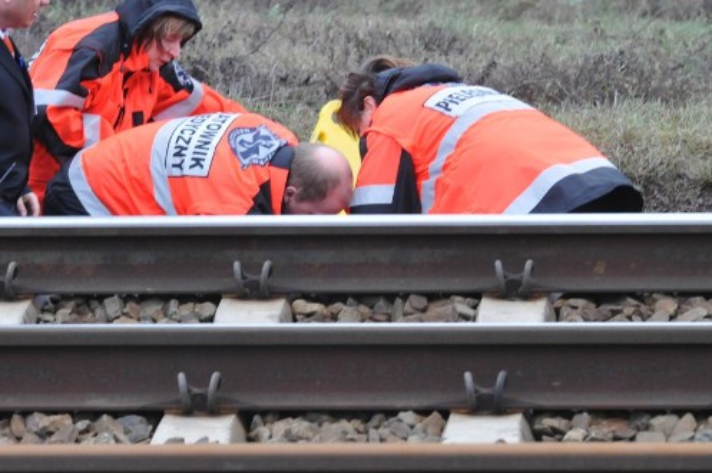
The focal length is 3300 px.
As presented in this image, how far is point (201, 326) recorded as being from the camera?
9.22m

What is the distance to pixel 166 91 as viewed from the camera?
14406 millimetres

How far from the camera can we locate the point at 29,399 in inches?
359

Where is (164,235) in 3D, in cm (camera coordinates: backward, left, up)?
(-1072, 62, 0)

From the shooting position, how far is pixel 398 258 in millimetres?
10568

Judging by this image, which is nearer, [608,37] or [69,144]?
[69,144]

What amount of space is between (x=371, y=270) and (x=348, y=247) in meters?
0.12

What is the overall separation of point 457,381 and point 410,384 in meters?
0.13

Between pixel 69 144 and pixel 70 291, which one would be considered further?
pixel 69 144

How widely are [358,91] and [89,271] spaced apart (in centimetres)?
292

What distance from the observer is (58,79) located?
45.2 feet

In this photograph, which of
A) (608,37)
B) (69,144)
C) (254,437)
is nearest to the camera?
(254,437)

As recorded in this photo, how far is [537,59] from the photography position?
17206 millimetres

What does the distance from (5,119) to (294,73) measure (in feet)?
13.2

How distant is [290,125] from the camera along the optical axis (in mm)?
15182

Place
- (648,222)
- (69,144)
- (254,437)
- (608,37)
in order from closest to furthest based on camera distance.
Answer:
(254,437), (648,222), (69,144), (608,37)

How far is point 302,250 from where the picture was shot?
418 inches

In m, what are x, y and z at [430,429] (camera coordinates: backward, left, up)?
(-8.73, -0.20, -0.51)

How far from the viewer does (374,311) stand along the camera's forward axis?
10.4m

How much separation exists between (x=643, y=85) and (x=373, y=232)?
5847 millimetres

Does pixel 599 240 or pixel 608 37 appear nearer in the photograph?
pixel 599 240

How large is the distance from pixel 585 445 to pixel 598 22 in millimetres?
12284

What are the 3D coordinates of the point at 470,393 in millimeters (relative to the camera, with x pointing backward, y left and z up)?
(-8747, -304, -416)
